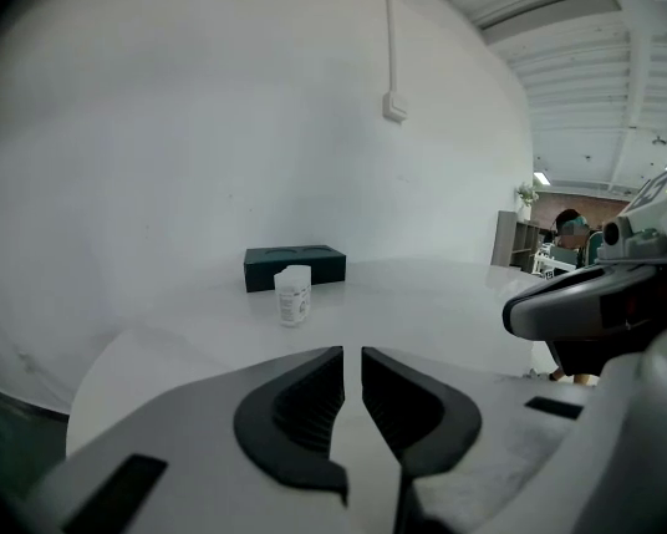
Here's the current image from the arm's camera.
Question: How much distance separates the camera from the box at pixel (327, 270) in centimeters? Round it. Answer in a sentence.
Answer: From the lens, the box at pixel (327, 270) is about 46 cm away.

Question: Work out how far the container at pixel (294, 294) is from the camera's viewpoint. (Unit: centimeters) Round it. Answer in a sentence.
Answer: The image puts the container at pixel (294, 294) at a depth of 27 cm.

Question: Give me the range from the camera to the spot at (200, 334). (Unit: centimeters) Round it. Answer in a sentence.
Answer: The camera sees the spot at (200, 334) at a depth of 26 cm.

